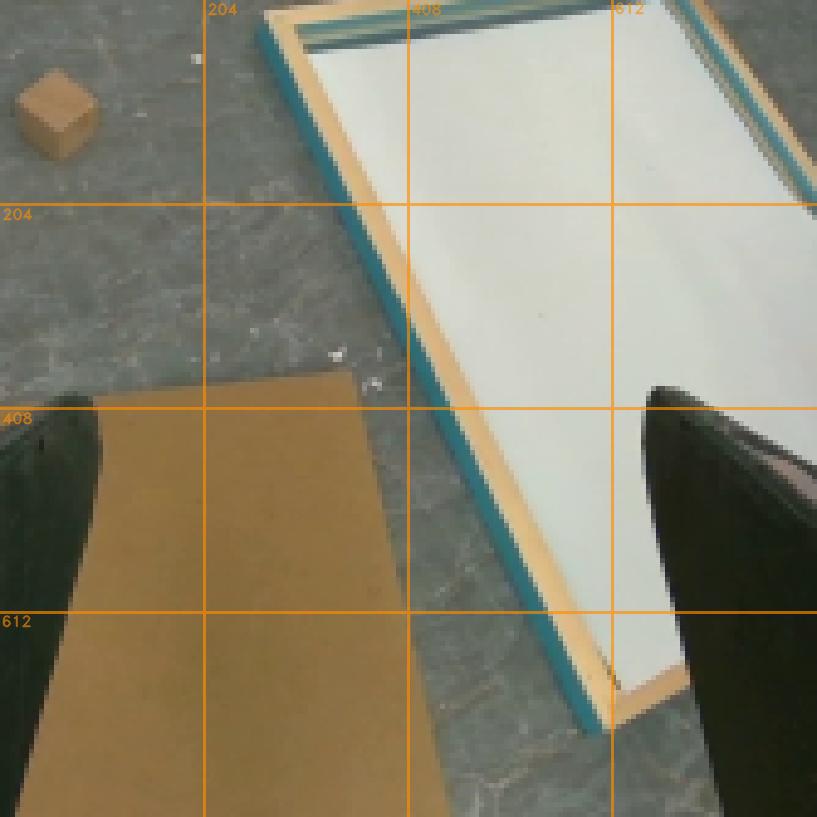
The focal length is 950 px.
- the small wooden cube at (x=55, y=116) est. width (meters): 0.039
